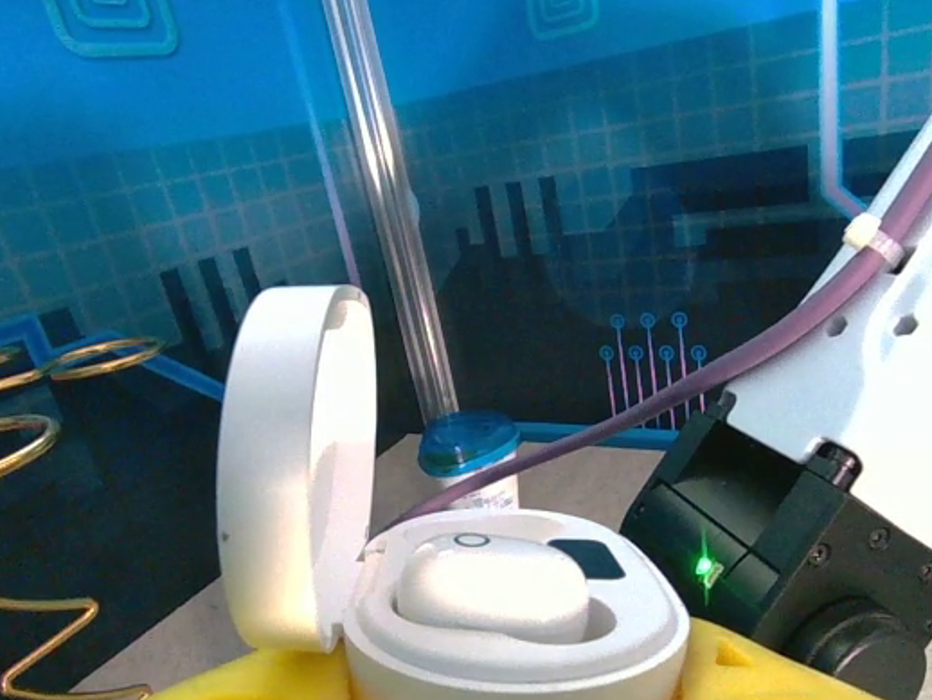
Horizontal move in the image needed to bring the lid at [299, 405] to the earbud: right.
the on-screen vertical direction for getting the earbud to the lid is up
